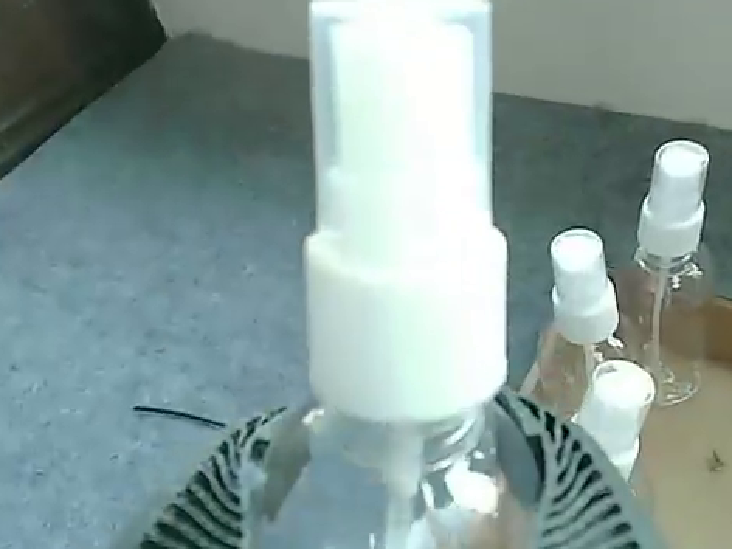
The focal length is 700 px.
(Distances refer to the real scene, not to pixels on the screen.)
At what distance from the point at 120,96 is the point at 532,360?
46.2 cm

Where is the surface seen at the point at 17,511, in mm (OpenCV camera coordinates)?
(-188, 129, 397)

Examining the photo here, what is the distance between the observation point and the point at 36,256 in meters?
0.53

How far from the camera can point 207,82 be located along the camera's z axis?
0.62 meters

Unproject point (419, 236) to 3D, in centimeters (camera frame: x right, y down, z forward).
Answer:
(0.6, -0.4, 7.8)

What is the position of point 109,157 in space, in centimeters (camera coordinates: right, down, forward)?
(-20.6, -9.4, 58.9)

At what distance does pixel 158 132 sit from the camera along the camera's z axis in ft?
1.94

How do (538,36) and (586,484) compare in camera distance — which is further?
(538,36)

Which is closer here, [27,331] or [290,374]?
[290,374]

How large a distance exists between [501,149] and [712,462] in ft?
0.80

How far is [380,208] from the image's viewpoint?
0.08 metres

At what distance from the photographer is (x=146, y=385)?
1.400ft

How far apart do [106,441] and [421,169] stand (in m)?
0.38

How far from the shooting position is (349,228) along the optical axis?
7.9 cm

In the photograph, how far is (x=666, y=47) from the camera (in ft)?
1.40

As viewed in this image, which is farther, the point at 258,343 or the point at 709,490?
the point at 258,343

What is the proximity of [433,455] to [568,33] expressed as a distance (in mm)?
438

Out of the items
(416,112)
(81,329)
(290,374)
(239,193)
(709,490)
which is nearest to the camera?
(416,112)

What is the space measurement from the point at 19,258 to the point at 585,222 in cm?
40.5

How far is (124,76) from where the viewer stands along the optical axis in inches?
26.95

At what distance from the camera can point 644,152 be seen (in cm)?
42.5

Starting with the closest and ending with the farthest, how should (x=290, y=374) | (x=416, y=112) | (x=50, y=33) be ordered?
(x=416, y=112) < (x=290, y=374) < (x=50, y=33)

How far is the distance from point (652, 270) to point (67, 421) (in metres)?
0.34
